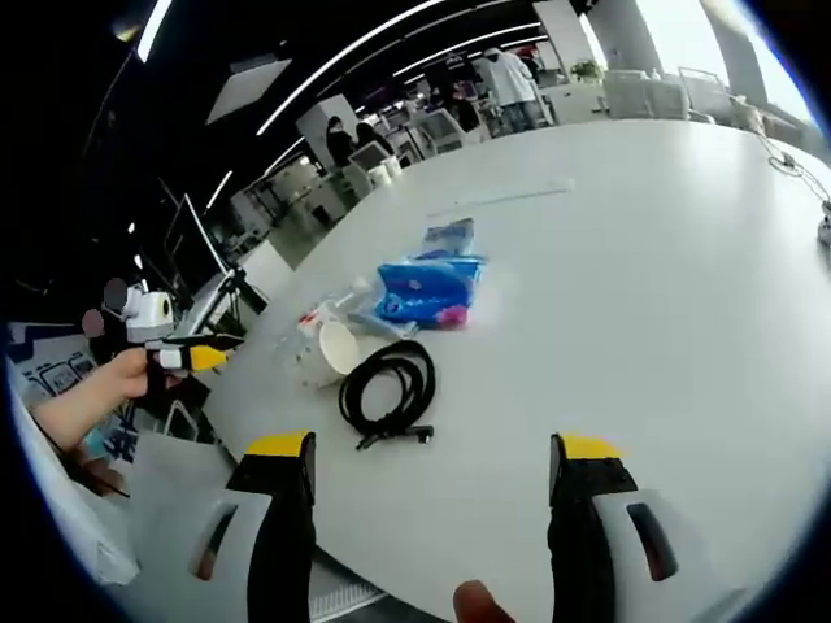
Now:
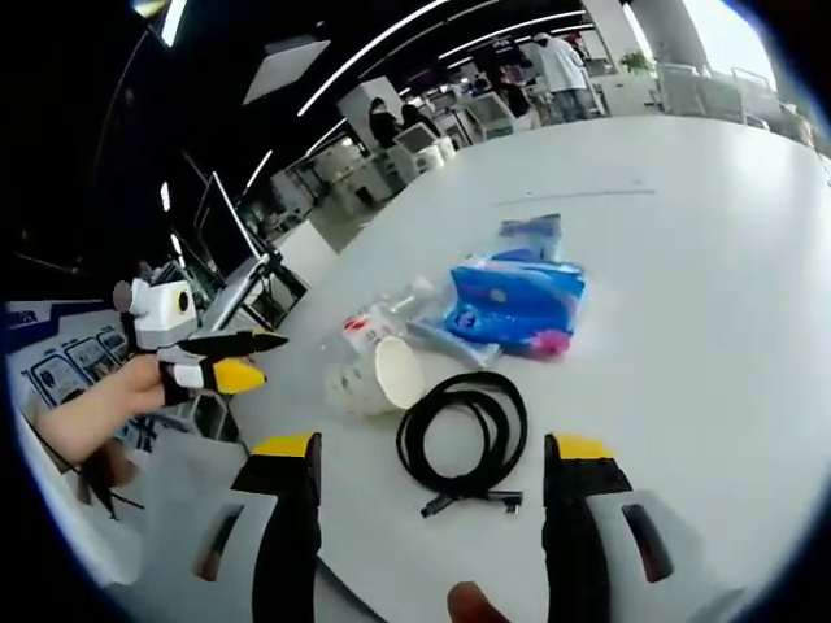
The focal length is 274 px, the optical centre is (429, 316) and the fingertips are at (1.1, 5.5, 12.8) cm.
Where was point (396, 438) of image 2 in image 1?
[339, 397]
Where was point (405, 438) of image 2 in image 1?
[345, 397]
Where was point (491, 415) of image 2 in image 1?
[409, 373]
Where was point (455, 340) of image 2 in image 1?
[383, 323]
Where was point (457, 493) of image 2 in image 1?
[383, 431]
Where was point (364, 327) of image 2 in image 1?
[314, 319]
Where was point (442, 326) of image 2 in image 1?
[374, 313]
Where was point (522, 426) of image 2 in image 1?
[430, 378]
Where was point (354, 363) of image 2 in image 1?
[306, 344]
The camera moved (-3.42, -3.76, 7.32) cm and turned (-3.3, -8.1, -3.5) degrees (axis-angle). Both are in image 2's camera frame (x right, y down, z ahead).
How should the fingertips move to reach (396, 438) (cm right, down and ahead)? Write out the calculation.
Match in image 1: (339, 397)
Lens distortion: small
Corrected for the turn = (339, 397) rotated by (3.3, 8.1, 3.5) degrees = (377, 373)
Shift in y = 373 − 438 = -65 px
Pixels from centre = 373 − 316 = 57 px
Depth = (focal length × move down − pixels from centre × move ahead) ÷ shift = (274 × (-3.76) − 57 × 7.32) ÷ (-65) = (-1030.24 − 417.24) ÷ (-65) = -1447.48 ÷ (-65) = 22.3 cm
Right of the camera ≈ -2.8 cm
Down from the camera ≈ 10.7 cm
From the fingertips = (right, down, depth) − fingertips = (-2.8, 10.7, 22.3) − (1.1, 5.5, 12.8) = (-3.9, 5.2, 9.5) cm
Between the fingers? no
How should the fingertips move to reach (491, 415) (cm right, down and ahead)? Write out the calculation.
Match in image 1: (409, 373)
Lens distortion: too large to triangulate
Estimated depth ≈ 20.2 cm
Right of the camera ≈ 4.9 cm
Down from the camera ≈ 7.8 cm
From the fingertips = (right, down, depth) − fingertips = (4.9, 7.8, 20.2) − (1.1, 5.5, 12.8) = (3.8, 2.3, 7.4) cm
Between the fingers? no
